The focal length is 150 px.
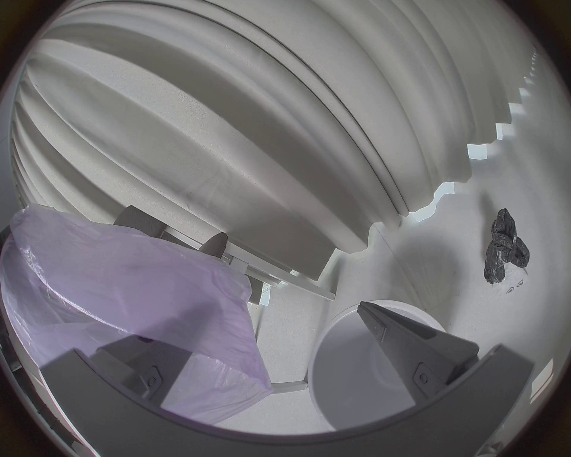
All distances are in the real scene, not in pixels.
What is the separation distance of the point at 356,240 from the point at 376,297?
18.7 cm

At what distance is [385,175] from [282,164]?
0.842ft

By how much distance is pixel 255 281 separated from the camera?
0.807 m

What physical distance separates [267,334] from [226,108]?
0.860 meters

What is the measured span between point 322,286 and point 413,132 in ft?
1.907

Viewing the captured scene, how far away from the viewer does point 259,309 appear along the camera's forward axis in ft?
2.652

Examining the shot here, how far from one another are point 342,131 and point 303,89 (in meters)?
0.109

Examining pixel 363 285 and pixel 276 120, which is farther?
pixel 363 285

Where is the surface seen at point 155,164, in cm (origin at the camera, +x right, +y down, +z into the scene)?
(-32.6, -16.0, 29.2)

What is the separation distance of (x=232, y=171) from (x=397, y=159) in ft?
1.379

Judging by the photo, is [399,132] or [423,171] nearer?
[399,132]

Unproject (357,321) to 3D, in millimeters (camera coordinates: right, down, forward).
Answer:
(129, 168, 238)

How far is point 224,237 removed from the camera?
1.040 feet

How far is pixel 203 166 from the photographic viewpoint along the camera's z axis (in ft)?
1.149

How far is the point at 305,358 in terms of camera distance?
1.471 ft

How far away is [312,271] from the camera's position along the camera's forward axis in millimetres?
570

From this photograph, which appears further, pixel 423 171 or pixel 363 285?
pixel 363 285

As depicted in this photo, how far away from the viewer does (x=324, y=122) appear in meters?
0.251

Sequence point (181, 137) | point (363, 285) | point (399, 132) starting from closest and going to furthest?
point (399, 132) → point (181, 137) → point (363, 285)

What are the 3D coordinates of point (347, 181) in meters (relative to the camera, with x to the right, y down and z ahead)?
(0.171, -0.134, 0.401)

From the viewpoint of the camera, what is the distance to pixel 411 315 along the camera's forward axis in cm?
15.7

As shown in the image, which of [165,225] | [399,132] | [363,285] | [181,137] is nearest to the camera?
[399,132]

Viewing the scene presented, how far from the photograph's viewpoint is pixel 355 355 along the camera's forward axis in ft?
0.900
